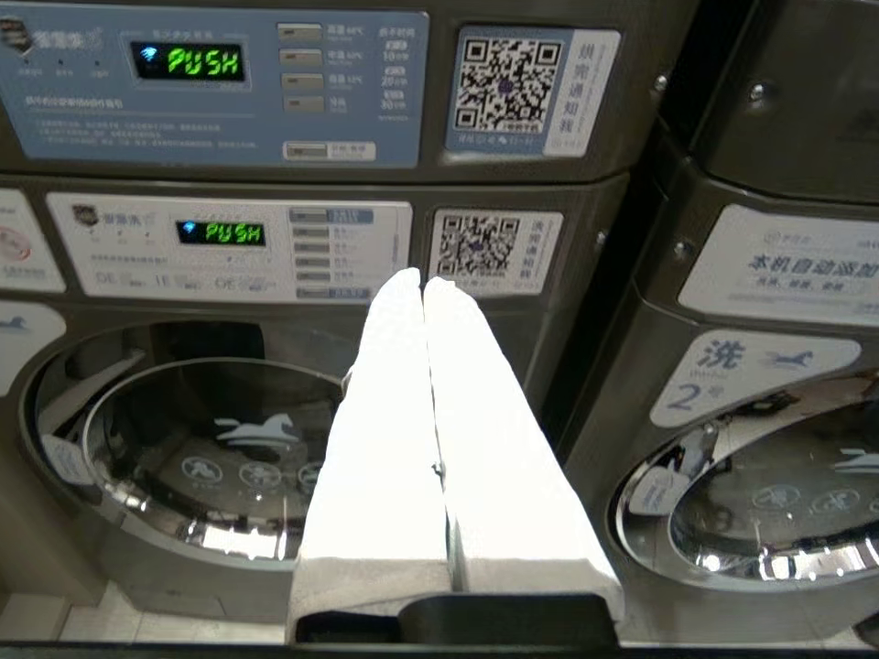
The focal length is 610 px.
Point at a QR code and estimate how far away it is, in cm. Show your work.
Pixel: (510, 65)
Edge pixels: (457, 82), (552, 88)
Size in the image = √((552 − 457)² + (88 − 82)²) = 95 px
Actual size ≈ 6.2 cm
Distance = focal length × actual size ÷ size in the image = 610 × 6.2 ÷ 95 = 39.8 cm
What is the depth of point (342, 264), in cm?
49.1
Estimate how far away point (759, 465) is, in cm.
72.0
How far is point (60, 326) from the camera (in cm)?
56.4
